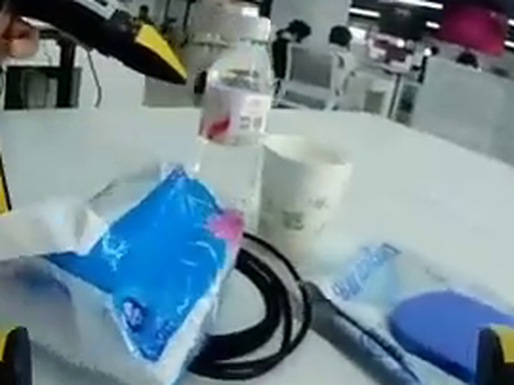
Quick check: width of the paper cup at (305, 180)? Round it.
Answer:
approximately 0.06 m
